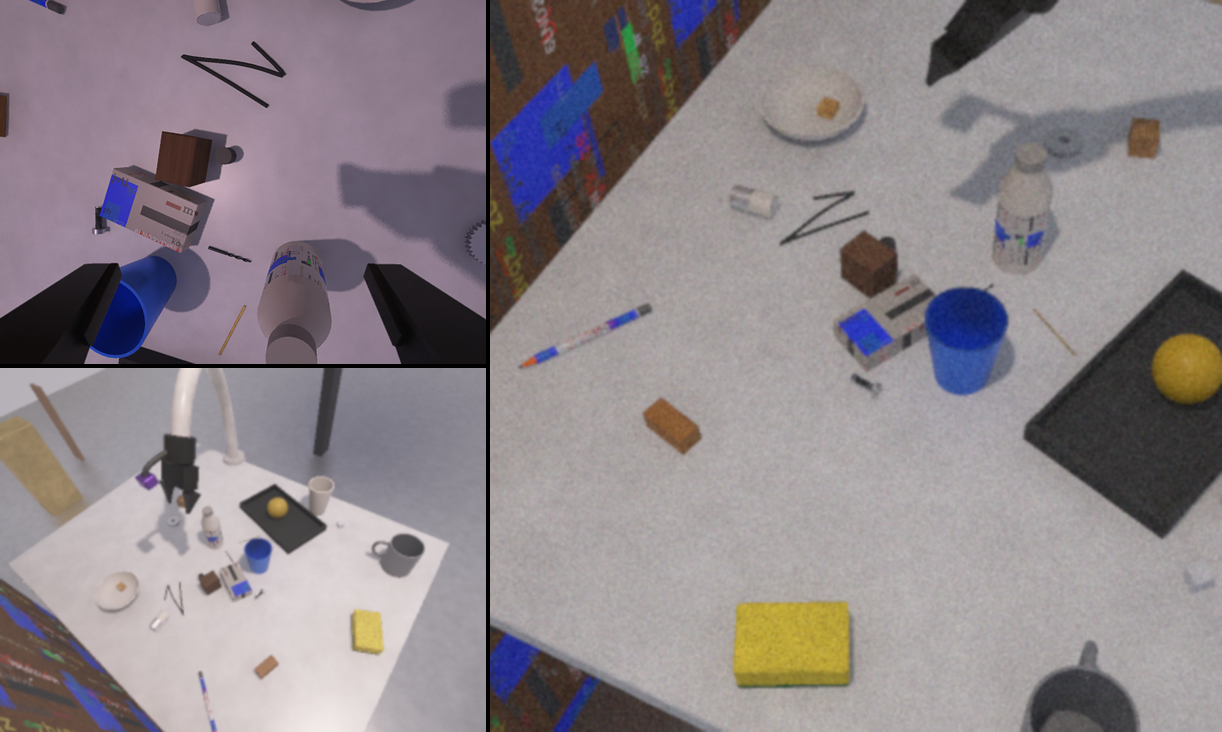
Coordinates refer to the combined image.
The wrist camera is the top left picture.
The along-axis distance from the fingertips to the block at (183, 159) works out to 0.185 m.
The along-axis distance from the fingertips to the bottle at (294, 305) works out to 0.059 m.
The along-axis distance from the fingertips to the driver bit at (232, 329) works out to 0.130 m.
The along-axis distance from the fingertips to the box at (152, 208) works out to 0.187 m.
